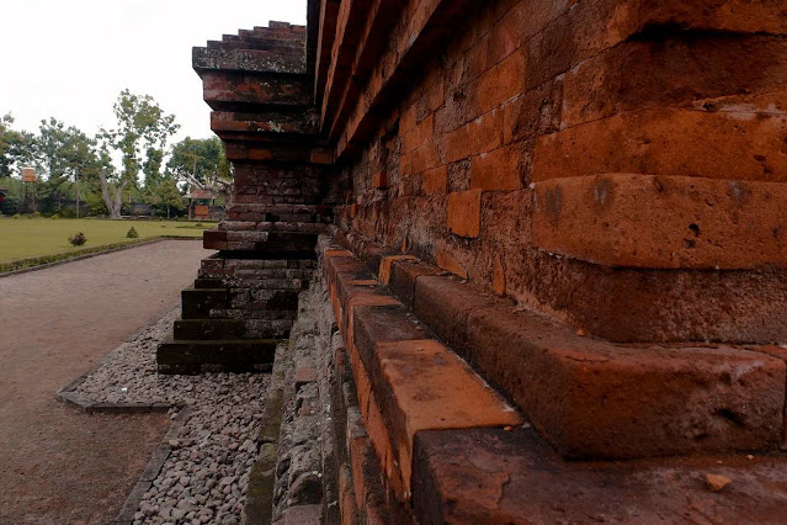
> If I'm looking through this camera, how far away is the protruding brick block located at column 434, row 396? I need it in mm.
Estimated at 915 mm.
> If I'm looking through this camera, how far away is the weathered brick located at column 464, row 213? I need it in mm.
Estimated at 1379 mm.
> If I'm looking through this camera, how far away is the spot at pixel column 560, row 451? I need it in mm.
Estimated at 780 mm.
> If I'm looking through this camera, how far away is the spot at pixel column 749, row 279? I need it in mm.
Estimated at 841 mm.
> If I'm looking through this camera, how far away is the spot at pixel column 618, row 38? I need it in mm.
Estimated at 830 mm.
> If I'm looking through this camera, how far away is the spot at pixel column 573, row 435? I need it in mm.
Estimated at 767 mm.
